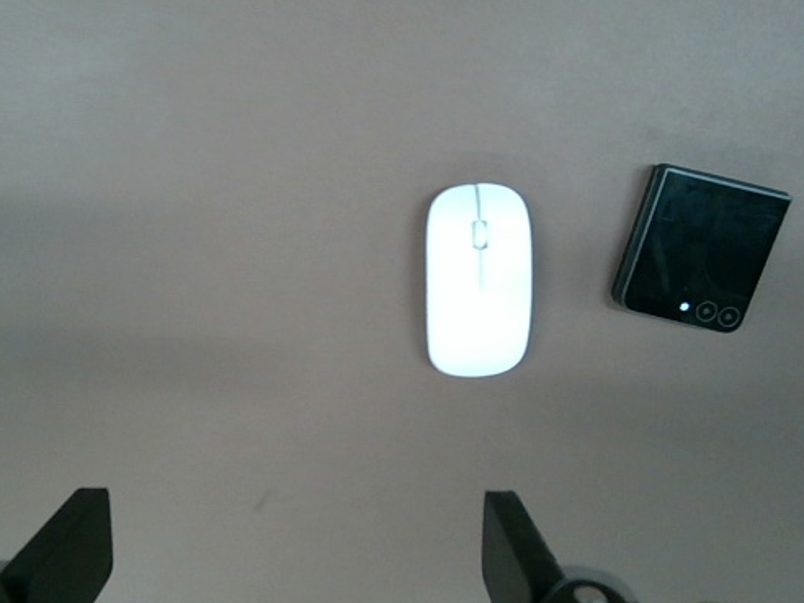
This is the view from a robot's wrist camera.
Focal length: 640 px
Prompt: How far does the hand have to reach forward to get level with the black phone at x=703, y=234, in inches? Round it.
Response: 8 inches

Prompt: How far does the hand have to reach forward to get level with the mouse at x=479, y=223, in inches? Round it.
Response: 7 inches

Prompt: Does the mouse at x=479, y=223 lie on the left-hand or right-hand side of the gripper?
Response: right

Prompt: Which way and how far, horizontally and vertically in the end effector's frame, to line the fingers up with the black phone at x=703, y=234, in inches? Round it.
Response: right by 8 inches and up by 3 inches

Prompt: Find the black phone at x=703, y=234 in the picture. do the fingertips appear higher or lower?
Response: lower

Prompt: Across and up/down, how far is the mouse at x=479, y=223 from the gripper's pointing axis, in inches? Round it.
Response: right by 3 inches and up by 3 inches

